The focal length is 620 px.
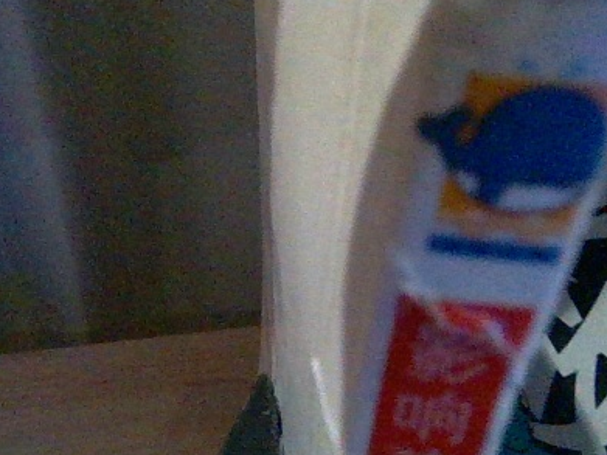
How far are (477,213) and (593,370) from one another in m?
0.081

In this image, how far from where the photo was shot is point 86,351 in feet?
1.123

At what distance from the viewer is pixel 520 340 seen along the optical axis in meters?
0.048

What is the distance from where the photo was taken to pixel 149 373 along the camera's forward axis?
0.325m

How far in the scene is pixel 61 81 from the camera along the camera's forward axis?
0.348 metres

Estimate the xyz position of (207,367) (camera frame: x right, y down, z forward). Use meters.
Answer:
(-0.052, 0.076, 0.330)

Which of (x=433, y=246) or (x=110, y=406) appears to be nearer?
(x=433, y=246)

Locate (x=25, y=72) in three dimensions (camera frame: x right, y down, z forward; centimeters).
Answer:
(-15.7, -8.8, 34.1)

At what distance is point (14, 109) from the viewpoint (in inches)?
13.74

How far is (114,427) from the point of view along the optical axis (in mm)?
287

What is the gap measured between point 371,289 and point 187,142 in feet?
1.122

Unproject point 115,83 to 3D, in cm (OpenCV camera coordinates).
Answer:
(-10.9, -8.3, 35.6)

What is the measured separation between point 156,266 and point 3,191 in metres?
0.107

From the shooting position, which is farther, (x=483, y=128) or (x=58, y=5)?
(x=58, y=5)

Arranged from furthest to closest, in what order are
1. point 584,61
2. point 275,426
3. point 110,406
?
1. point 110,406
2. point 275,426
3. point 584,61

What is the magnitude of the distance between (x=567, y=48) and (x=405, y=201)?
0.57 inches

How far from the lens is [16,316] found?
406mm

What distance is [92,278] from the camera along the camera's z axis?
0.408 meters

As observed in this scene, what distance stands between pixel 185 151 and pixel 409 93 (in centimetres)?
34.7

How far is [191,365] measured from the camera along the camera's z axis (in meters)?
0.331

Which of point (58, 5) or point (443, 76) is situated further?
point (58, 5)

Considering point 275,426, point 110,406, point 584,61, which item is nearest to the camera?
point 584,61
